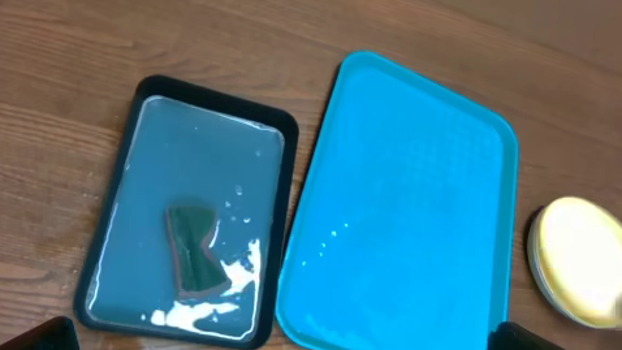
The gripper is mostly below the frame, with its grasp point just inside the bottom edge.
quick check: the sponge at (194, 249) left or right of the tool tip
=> left
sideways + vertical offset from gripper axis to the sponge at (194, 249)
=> left by 9.5 cm / down by 18.2 cm
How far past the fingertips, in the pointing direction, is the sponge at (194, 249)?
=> 30.7 cm
